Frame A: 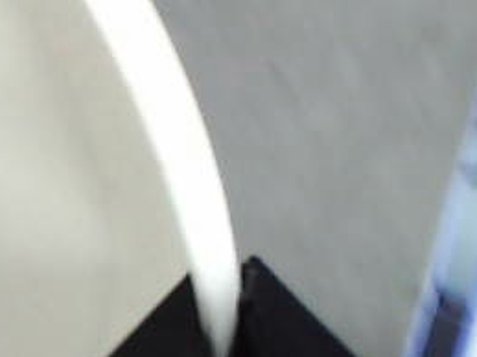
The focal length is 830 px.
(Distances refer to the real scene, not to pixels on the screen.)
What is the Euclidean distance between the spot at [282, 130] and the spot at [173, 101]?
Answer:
16.5 in
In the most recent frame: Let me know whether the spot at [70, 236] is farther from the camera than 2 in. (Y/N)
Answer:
Y
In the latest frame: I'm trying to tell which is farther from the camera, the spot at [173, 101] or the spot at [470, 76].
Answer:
the spot at [470, 76]
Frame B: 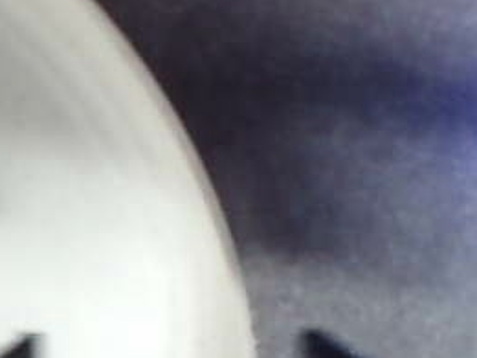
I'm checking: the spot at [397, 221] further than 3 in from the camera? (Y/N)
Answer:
Y
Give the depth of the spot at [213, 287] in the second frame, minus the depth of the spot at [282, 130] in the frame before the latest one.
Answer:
-14.5 in
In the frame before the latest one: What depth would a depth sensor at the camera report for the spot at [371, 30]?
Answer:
21.5 in
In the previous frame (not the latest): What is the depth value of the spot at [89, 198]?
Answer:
5.6 in
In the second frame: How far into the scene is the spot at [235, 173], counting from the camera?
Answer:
6.1 in
